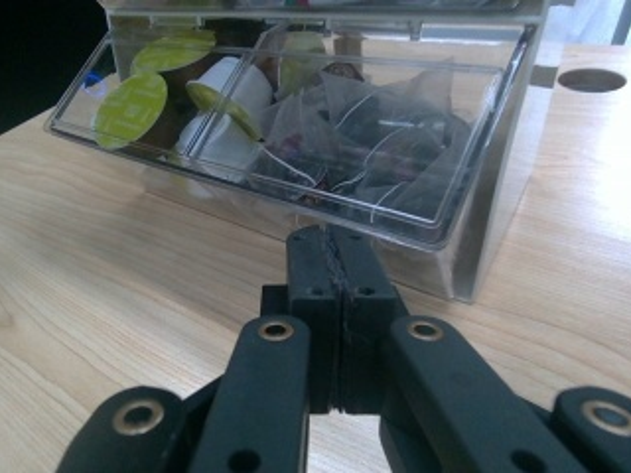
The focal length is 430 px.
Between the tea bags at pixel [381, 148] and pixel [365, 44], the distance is 5.2 centimetres.
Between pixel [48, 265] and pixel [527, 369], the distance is 29.8 centimetres.
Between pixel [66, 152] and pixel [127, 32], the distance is 18.5 centimetres.
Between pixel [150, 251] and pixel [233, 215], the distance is 6.3 centimetres.
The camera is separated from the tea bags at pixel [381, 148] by 21.2 centimetres.
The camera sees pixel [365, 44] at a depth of 21.1 centimetres.
